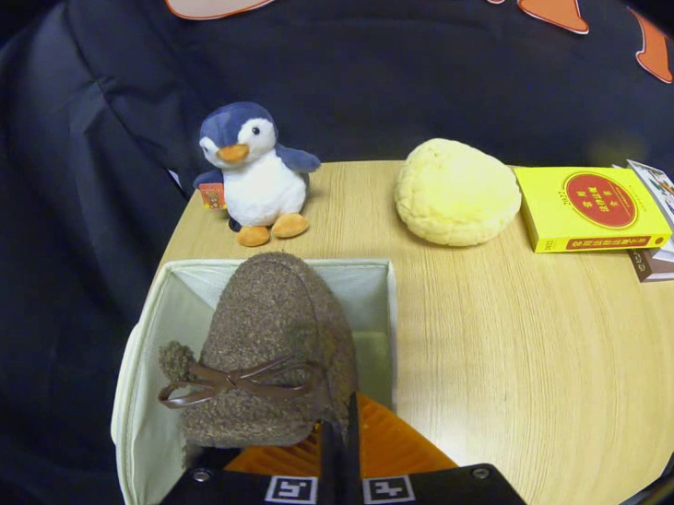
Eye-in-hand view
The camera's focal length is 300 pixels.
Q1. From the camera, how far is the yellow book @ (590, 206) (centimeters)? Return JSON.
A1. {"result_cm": 35.0}

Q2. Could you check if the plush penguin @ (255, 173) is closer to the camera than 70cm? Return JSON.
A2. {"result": true}

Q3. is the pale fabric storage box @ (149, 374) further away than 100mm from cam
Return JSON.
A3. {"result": true}

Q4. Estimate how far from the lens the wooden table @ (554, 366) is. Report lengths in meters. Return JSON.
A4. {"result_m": 0.280}

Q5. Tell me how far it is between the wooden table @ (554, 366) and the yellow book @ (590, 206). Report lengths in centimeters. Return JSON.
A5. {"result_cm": 28.9}

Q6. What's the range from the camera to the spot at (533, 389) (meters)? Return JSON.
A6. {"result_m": 0.269}

